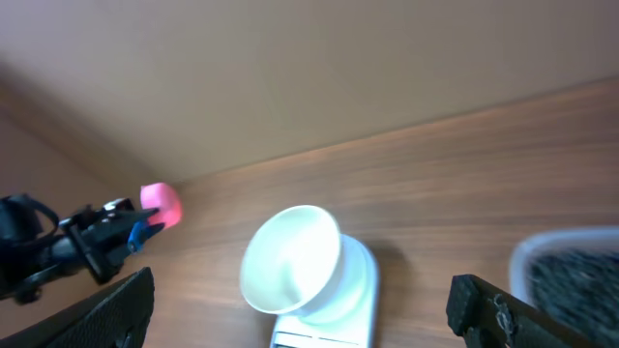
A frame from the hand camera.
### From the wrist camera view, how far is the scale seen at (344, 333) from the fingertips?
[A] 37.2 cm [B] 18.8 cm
A

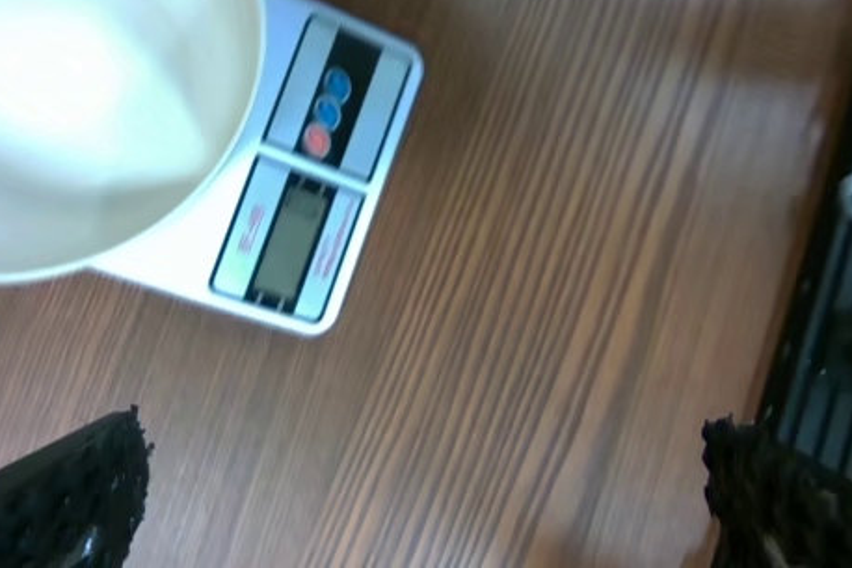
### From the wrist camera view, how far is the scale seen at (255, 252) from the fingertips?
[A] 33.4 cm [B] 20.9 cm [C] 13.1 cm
B

